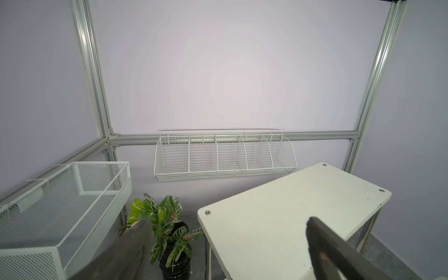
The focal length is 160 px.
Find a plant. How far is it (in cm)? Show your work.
Pixel: (164, 213)
Opposite edges: (145, 198), (181, 253)
Size in the image = √((181 - 145)² + (253 - 198)²) = 66 px
True size ≈ 17.4 cm
Distance from the camera = focal length · true size / size in the image = 160 · 17.4 / 66 = 42.2 cm
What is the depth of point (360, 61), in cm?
71.6
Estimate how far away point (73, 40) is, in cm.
48.3
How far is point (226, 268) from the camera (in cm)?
24.1
